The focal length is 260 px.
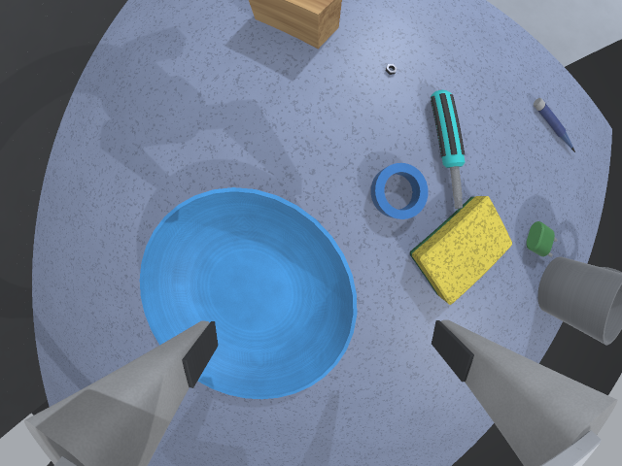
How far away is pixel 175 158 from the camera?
226 mm

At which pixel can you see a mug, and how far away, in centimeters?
(581,297), 16.0 centimeters

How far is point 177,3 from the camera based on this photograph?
7.99 inches

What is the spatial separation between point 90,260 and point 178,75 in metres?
0.241

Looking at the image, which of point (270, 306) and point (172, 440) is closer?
point (270, 306)

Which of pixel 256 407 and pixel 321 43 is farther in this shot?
pixel 256 407

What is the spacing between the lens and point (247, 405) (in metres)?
0.255

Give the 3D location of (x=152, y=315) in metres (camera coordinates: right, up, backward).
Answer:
(-0.146, -0.075, -0.202)

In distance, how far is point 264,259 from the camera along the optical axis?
0.230 m

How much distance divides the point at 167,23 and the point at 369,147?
282mm

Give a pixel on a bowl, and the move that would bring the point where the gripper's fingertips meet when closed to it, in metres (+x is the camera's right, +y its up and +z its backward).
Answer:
(251, 290), offset (-0.063, -0.004, -0.118)

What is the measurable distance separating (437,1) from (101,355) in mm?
635

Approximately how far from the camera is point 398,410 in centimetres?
25.2

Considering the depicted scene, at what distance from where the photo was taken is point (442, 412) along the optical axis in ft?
0.828

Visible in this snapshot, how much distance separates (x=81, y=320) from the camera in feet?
0.827

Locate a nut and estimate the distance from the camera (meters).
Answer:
[393,67], 0.208 meters

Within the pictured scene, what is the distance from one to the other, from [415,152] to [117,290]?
0.354m

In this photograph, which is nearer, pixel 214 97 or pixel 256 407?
pixel 214 97

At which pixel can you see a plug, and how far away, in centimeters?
(540, 239), 20.2 centimeters

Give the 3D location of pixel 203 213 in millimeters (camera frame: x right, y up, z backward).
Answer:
(-89, 16, -203)

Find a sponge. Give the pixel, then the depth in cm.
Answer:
(462, 249), 19.9 cm

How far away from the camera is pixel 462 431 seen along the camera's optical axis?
0.258 metres

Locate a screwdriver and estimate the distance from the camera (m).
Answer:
(449, 139), 0.197 m
